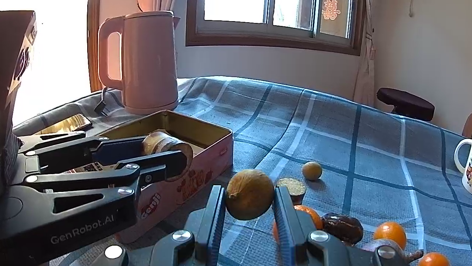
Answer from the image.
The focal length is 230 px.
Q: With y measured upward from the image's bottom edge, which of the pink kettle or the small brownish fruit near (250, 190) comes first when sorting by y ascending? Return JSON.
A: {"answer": "the small brownish fruit"}
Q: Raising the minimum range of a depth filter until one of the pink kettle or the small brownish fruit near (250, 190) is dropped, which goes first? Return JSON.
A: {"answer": "the small brownish fruit"}
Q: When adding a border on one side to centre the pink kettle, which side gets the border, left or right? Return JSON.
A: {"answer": "left"}
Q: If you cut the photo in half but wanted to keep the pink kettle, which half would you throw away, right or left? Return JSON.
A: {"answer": "right"}
